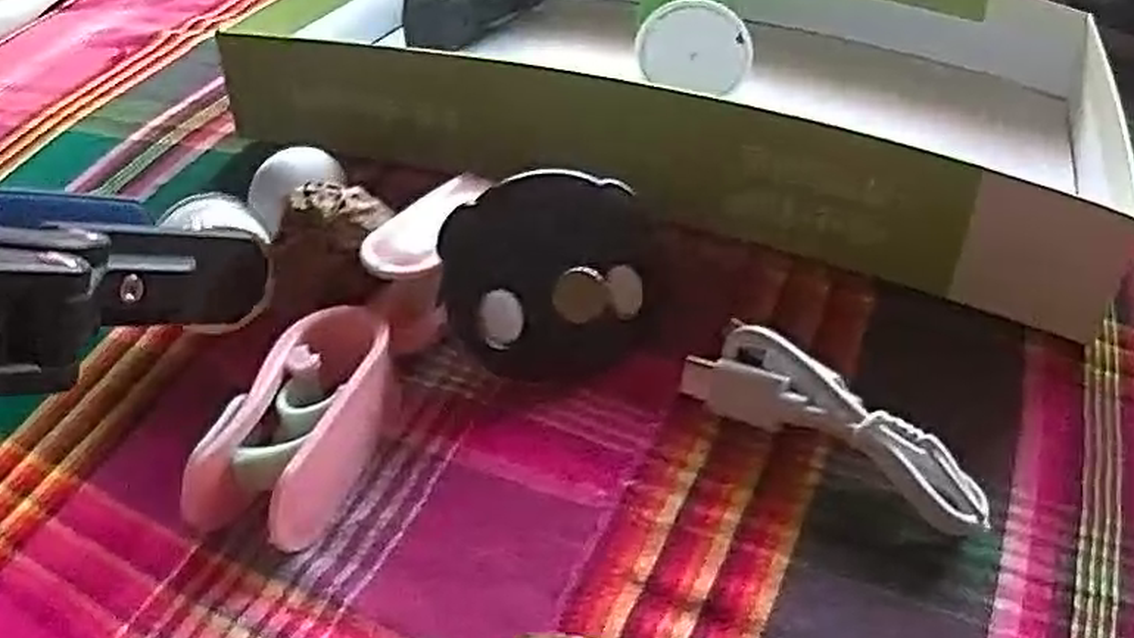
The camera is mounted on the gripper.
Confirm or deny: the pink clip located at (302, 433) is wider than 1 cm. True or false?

True.

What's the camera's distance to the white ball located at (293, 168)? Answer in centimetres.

Approx. 19.6 cm.

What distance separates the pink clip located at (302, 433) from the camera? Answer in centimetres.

Approx. 15.7 cm.

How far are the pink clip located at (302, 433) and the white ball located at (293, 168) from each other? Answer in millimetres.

Approx. 74 mm.

